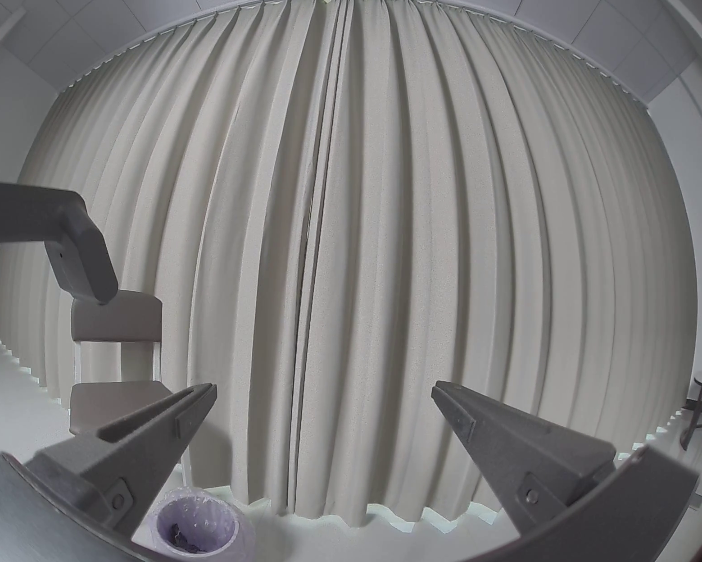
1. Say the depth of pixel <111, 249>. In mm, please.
731
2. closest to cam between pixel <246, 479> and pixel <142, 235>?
pixel <246, 479>
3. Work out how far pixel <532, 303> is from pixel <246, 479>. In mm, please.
1211
